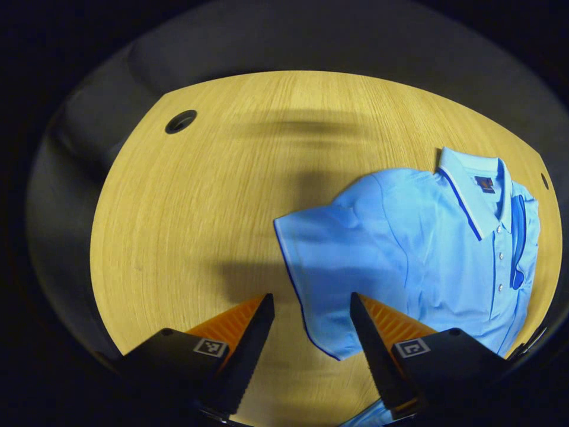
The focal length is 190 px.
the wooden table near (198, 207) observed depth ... 17.9 centimetres
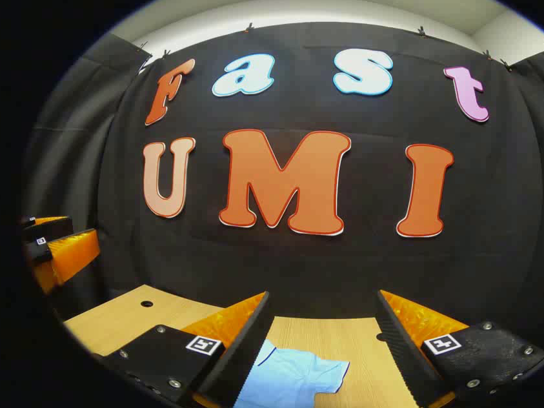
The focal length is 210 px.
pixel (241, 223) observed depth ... 58.0 centimetres
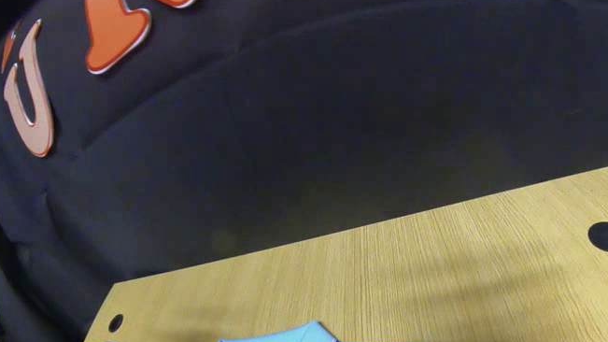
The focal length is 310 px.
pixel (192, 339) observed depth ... 32.4 centimetres
